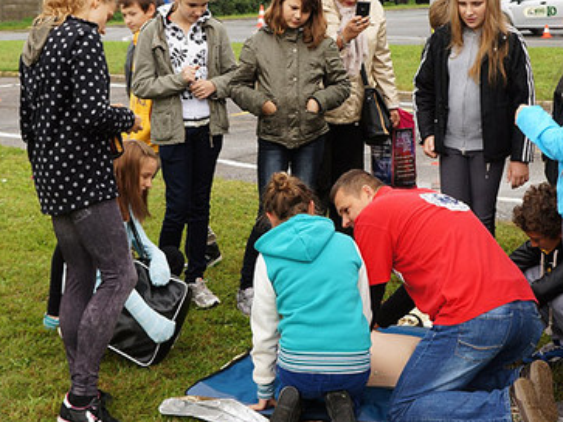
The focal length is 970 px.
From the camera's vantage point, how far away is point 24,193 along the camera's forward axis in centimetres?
971

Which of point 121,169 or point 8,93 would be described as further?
point 8,93

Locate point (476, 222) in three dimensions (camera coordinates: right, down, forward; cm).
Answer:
(87, 5, 426)

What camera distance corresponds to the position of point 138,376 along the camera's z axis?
16.3ft

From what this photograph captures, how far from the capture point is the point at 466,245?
4.17 metres

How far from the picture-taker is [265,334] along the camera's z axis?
4.23 m

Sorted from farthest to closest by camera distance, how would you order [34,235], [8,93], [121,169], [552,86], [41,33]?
[8,93] → [552,86] → [34,235] → [121,169] → [41,33]

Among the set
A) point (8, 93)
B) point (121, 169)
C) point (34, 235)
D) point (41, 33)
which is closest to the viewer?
point (41, 33)

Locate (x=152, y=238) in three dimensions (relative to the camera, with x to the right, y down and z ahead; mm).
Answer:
(-992, 208, 7644)

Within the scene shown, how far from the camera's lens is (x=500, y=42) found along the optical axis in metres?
5.11

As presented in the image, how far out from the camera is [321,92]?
565 cm

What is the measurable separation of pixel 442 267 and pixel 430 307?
7.8 inches

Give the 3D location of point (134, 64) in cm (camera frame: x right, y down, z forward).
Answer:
(-87, -87, 580)

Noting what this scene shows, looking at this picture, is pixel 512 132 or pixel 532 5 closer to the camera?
pixel 512 132

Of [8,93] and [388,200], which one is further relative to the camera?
[8,93]

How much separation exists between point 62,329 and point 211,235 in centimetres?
245

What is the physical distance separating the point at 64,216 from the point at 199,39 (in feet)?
6.70

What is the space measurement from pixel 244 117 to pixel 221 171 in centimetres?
385

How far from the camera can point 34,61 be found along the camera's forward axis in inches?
162

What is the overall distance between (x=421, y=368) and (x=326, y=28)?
239 cm

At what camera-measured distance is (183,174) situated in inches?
232

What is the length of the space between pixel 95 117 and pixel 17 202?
5.45 m

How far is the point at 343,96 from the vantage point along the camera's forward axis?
5710 millimetres
